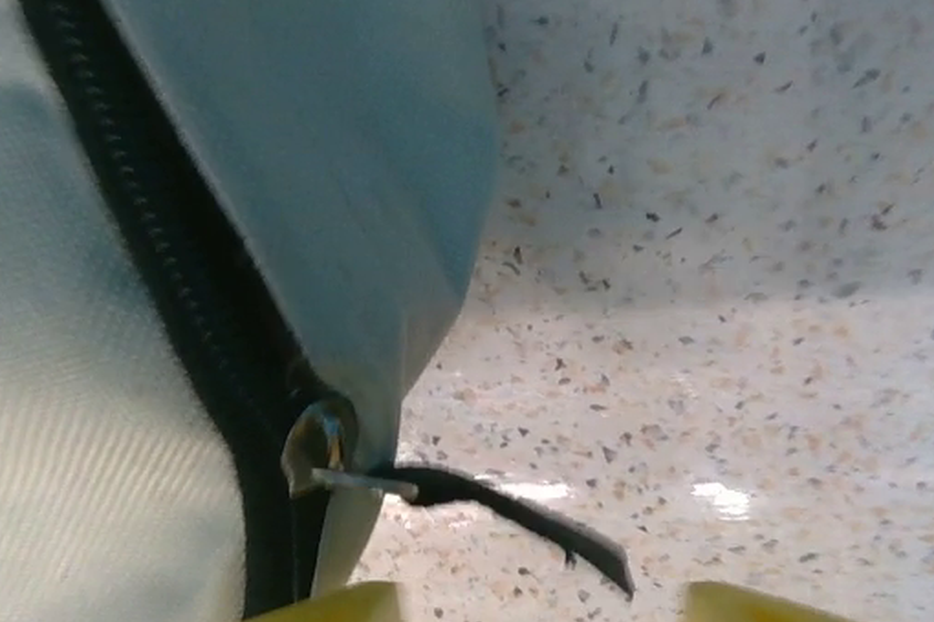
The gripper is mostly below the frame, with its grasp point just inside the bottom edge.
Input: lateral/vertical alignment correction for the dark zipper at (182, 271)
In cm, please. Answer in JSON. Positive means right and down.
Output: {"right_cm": -3.9, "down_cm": -4.6}
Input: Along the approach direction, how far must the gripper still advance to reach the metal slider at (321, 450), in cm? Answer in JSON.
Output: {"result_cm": 0.7}
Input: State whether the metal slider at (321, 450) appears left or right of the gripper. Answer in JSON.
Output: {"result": "left"}
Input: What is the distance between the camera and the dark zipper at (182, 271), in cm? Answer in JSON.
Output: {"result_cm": 7.7}
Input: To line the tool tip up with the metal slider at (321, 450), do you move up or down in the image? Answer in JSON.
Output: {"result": "up"}
